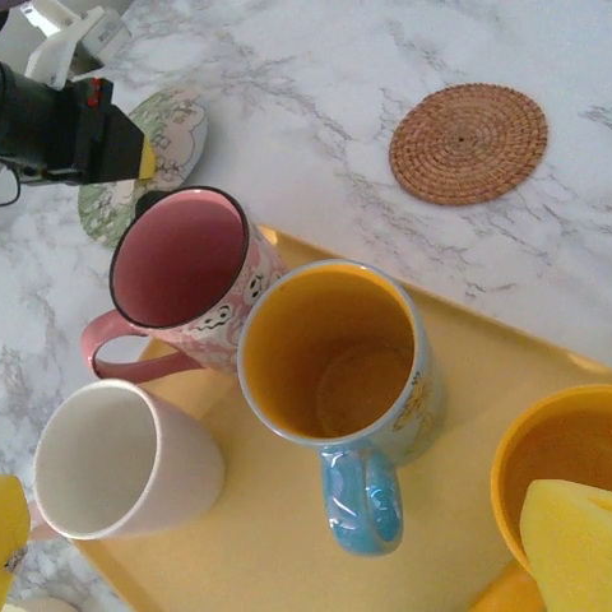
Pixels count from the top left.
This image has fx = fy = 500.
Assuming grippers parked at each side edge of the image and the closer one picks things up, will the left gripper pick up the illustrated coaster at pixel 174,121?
Yes
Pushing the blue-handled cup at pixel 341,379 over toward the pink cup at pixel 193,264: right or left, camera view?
Left
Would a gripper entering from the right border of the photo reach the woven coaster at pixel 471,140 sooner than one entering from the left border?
Yes
